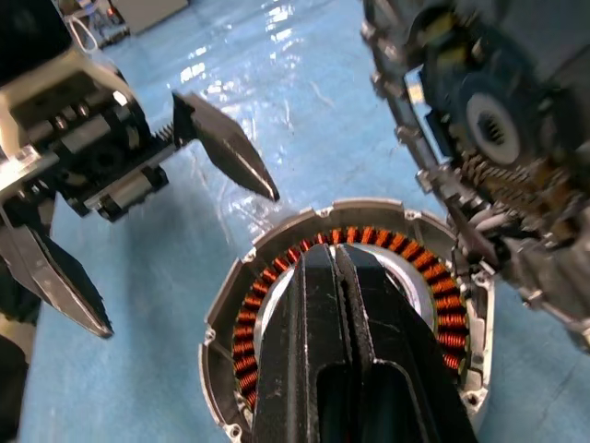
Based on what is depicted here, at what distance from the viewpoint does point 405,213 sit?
0.435 feet

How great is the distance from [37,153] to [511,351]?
7.33 inches

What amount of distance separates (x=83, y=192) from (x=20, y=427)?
0.391 feet

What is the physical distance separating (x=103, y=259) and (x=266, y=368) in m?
0.216

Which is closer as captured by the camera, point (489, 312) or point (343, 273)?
point (343, 273)

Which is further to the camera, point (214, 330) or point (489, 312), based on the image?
point (214, 330)

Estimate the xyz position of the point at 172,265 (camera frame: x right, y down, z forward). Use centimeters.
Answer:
(-6.8, 2.4, 21.1)

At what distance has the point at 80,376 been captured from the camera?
0.182m

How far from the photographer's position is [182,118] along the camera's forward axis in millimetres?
167

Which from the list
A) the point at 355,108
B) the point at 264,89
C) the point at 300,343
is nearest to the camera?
the point at 300,343

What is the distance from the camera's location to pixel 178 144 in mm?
176

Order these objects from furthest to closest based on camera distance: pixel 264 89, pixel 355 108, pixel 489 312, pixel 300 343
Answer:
pixel 264 89 → pixel 355 108 → pixel 489 312 → pixel 300 343

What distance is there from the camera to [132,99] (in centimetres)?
15.9

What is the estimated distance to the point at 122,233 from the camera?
25.2 cm

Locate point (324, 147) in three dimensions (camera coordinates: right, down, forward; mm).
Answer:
(22, -48, 233)

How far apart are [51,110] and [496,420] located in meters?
0.194

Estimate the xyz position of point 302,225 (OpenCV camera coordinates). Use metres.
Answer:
(0.005, 0.001, 0.141)

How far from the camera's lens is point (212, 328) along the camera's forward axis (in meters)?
0.130

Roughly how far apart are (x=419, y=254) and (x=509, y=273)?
3.5 cm

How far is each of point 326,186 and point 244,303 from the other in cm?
9.5

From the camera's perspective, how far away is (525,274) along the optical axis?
0.084m

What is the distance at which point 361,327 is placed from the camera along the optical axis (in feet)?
0.211

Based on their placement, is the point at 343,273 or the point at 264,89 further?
the point at 264,89
